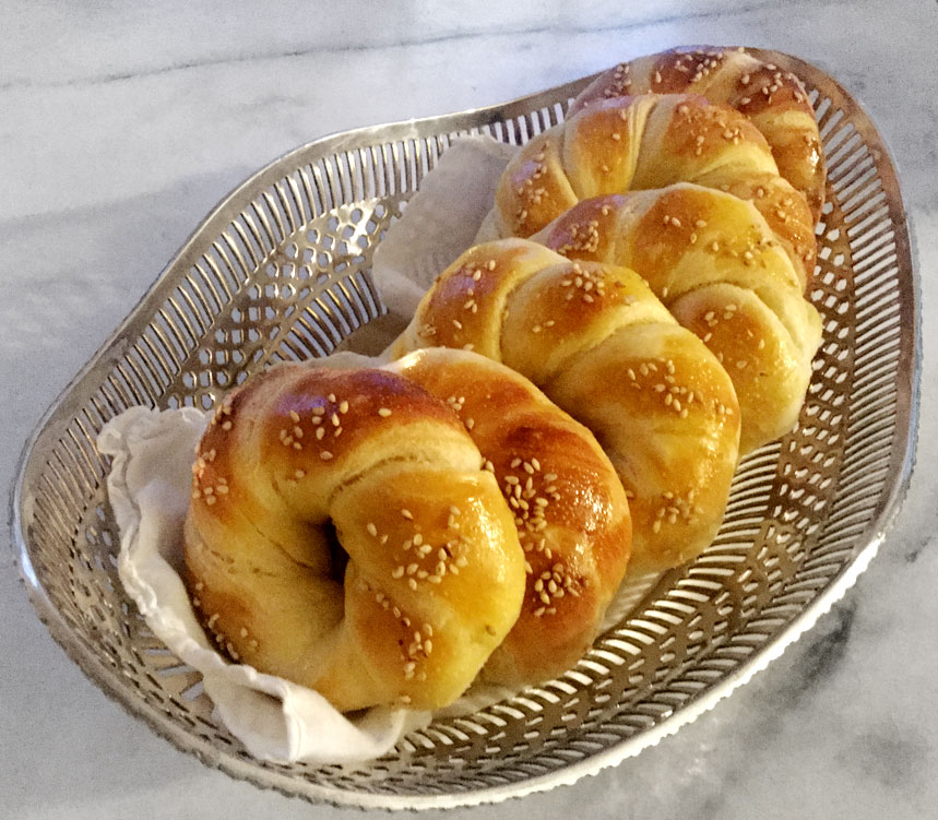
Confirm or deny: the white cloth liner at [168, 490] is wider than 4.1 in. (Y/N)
Y.
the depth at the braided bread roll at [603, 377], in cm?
39.7 cm.
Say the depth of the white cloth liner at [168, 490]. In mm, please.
395 mm.
